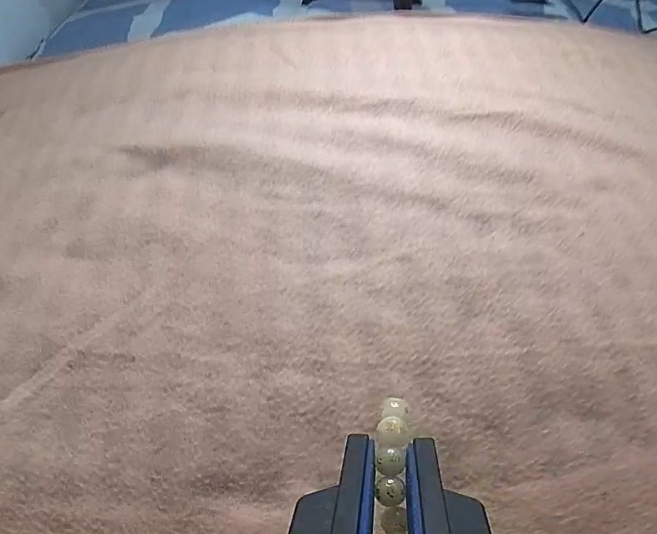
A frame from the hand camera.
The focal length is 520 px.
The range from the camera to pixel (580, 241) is 24.3 cm.
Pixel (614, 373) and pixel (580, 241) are 7.8 cm apart.
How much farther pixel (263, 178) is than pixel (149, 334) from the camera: 6.2 cm.
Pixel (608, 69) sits 37.0 cm from the camera.
